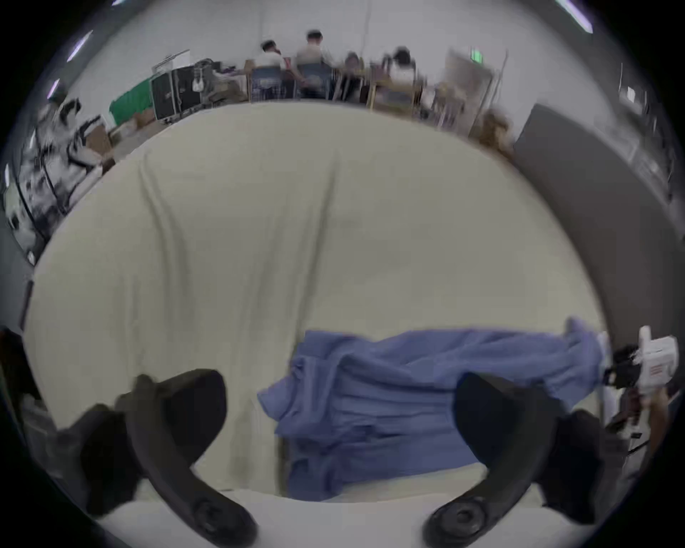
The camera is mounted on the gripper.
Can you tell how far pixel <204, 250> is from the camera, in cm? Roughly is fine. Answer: The range from the camera to pixel <204, 250> is 23 centimeters.
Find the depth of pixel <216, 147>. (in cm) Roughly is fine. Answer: Pixel <216, 147> has a depth from the camera of 40 centimeters.
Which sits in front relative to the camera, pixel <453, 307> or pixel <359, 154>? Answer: Out of pixel <453, 307> and pixel <359, 154>, closest to the camera is pixel <453, 307>.
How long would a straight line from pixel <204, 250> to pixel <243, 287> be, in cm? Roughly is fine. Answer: The distance of pixel <204, 250> from pixel <243, 287> is about 8 centimeters.
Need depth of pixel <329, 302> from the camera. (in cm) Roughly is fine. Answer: Pixel <329, 302> has a depth from the camera of 22 centimeters.
